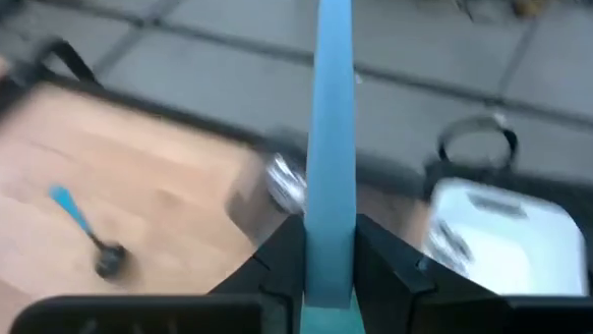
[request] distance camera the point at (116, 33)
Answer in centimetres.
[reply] approximately 216.6 centimetres
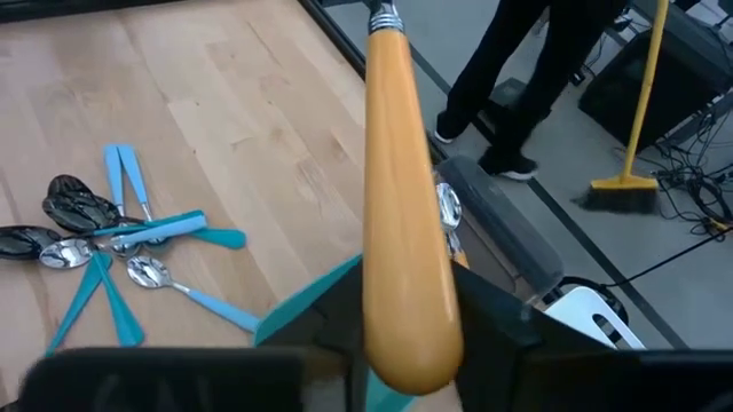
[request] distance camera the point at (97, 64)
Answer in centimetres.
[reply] approximately 51.3 centimetres
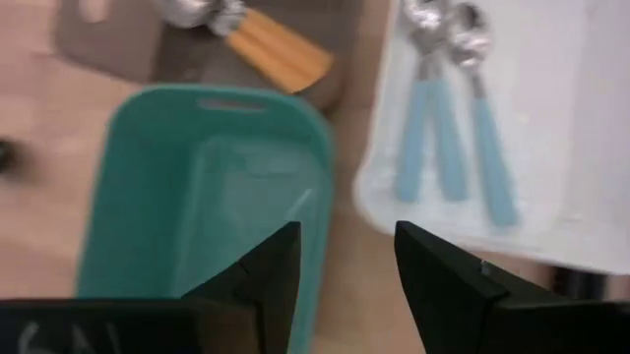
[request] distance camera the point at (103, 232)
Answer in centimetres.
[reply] approximately 20.5 centimetres
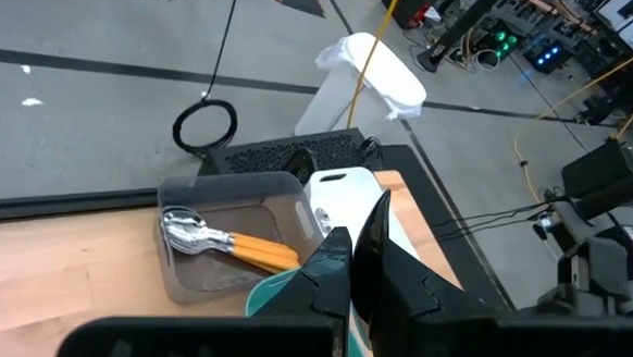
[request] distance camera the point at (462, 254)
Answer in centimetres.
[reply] approximately 209.5 centimetres
